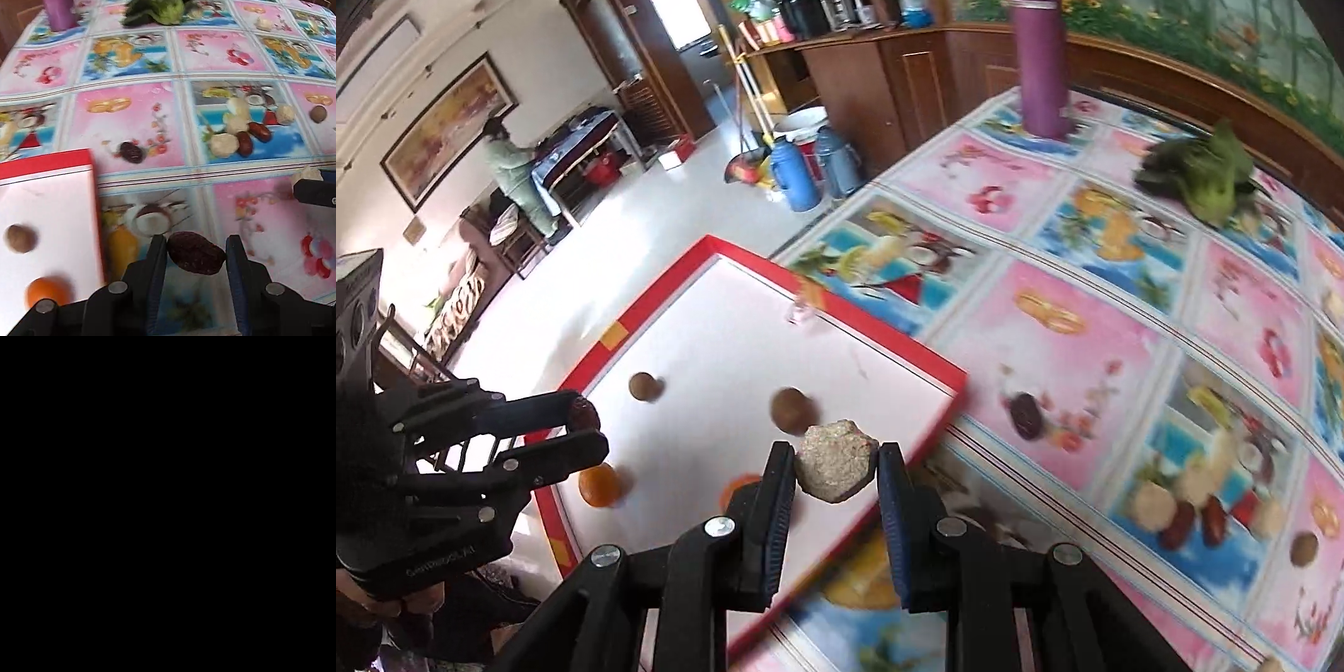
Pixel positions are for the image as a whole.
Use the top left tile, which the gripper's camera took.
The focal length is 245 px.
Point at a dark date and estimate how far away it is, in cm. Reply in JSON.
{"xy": [194, 252], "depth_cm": 11.6}
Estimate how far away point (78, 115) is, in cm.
25.9
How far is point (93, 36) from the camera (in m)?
0.346
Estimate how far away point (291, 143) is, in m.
0.267
